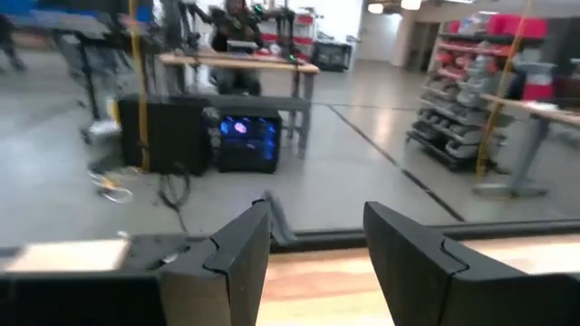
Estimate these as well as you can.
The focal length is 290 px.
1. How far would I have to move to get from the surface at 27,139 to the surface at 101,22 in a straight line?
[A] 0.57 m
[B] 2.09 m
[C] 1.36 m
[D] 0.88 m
[C]
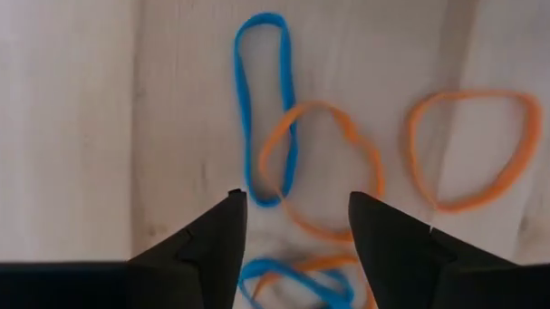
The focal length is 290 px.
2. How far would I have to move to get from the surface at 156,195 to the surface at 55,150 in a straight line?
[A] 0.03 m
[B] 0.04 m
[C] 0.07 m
[B]
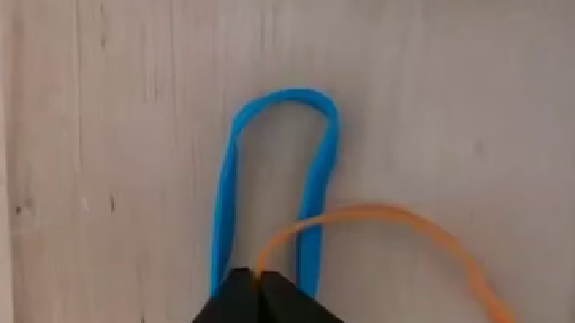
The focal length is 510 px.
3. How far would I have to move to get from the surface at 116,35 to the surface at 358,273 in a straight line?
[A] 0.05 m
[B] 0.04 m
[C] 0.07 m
[C]
